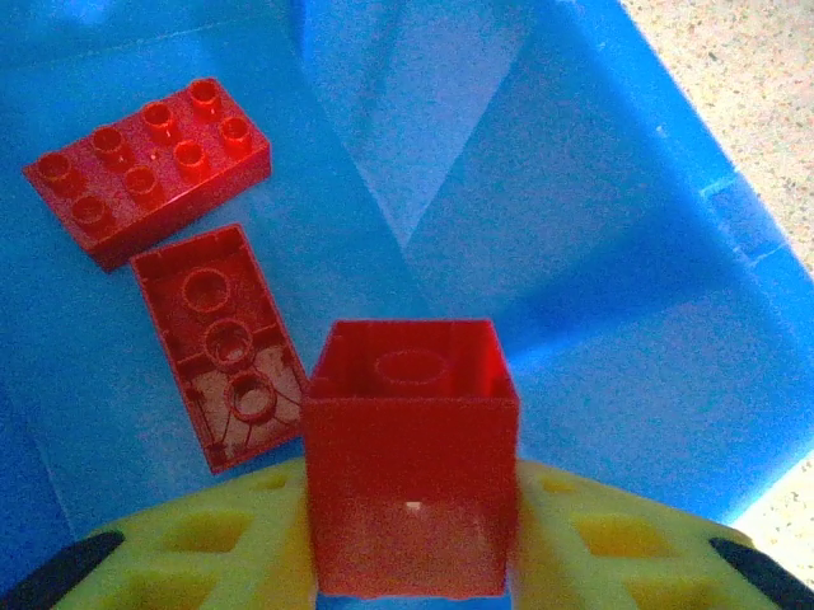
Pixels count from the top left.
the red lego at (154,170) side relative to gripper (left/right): Left.
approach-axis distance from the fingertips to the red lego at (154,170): 3 inches.
